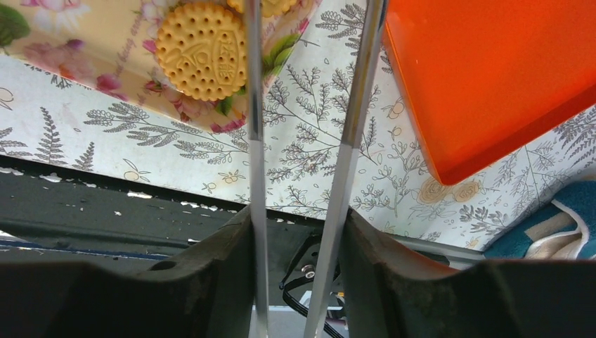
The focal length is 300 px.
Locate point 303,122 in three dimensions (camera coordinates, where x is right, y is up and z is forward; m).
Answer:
(0.002, 0.034, 0.209)

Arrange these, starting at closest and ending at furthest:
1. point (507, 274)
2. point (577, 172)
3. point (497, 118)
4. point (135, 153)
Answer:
point (507, 274)
point (135, 153)
point (497, 118)
point (577, 172)

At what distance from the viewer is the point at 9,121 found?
0.529 feet

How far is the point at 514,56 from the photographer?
0.727 ft

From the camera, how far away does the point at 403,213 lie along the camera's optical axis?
29.8cm

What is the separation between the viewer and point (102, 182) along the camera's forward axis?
19.7 centimetres

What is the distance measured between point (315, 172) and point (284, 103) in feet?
0.21

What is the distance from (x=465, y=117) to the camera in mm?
244

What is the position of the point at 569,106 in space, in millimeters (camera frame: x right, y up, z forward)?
(234, 57, 261)

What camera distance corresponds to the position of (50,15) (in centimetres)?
13.7

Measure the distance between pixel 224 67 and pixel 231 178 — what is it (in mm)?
86

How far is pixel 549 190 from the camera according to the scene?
0.34 m

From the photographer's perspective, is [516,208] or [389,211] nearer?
[389,211]

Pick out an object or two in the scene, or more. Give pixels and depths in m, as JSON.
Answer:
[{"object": "dark rail", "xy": [106, 211], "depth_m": 0.209}, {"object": "golden cookie", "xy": [202, 51], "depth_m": 0.152}, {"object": "teal cloth", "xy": [554, 225], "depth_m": 0.333}]

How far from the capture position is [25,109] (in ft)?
0.53

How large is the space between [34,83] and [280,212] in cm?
17.6

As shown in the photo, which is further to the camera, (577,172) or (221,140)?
(577,172)

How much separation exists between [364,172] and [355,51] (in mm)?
100
